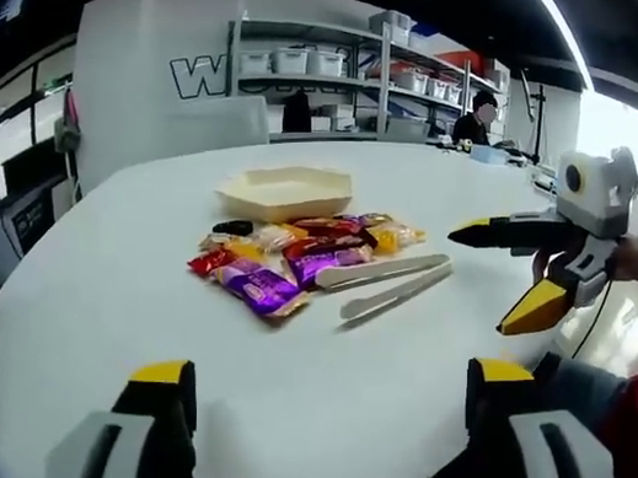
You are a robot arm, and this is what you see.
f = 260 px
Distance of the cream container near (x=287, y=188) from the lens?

roughly 18.0 inches

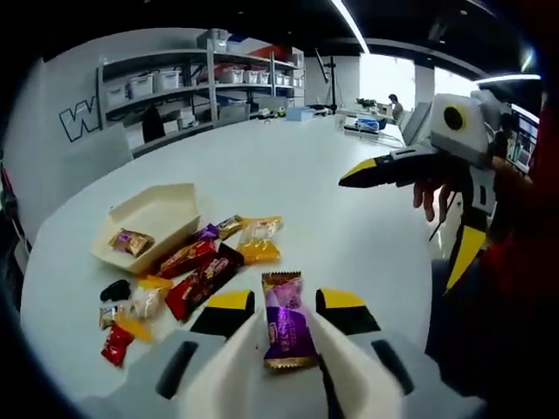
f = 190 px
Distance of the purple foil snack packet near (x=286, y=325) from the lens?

roughly 4.1 inches

